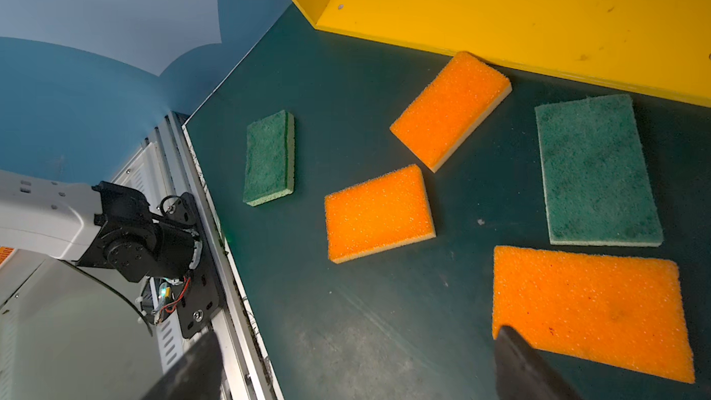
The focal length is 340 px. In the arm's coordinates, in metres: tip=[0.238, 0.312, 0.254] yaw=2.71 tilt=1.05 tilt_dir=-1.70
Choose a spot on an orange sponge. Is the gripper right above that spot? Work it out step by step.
Orange sponge: at (590, 306)
Spot straight below the gripper: (485, 350)
Offset right in the picture ~ 0.080 m
Offset up in the picture ~ 0.025 m
Picture right, in the arm's axes = (cos(yaw), sin(yaw)) = (cos(2.71), sin(2.71)) = (-0.908, 0.418)
Picture up, in the arm's axes = (-sin(yaw), cos(yaw)) = (-0.418, -0.908)
Move = offset right * picture right + offset up * picture up = 0.080 * (-0.908, 0.418) + 0.025 * (-0.418, -0.908) = (-0.083, 0.011) m
Target = tip + move = (0.238, 0.312) + (-0.083, 0.011) = (0.155, 0.323) m
Length of the move = sqrt((-0.083)**2 + 0.011**2) = 0.084 m
Lined up (within 0.02 m)? 0.084 >= 0.02, so no
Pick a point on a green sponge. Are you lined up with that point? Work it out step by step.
Green sponge: at (600, 206)
Spot straight below the gripper: (485, 350)
Offset right in the picture ~ 0.106 m
Offset up in the picture ~ 0.090 m
Picture right, in the arm's axes = (cos(yaw), sin(yaw)) = (cos(2.71), sin(2.71)) = (-0.908, 0.418)
Picture up, in the arm's axes = (-sin(yaw), cos(yaw)) = (-0.418, -0.908)
Move = offset right * picture right + offset up * picture up = 0.106 * (-0.908, 0.418) + 0.090 * (-0.418, -0.908) = (-0.134, -0.037) m
Target = tip + move = (0.238, 0.312) + (-0.134, -0.037) = (0.104, 0.275) m
Length of the move = sqrt((-0.134)**2 + (-0.037)**2) = 0.139 m
Lined up (within 0.02 m)? 0.139 >= 0.02, so no
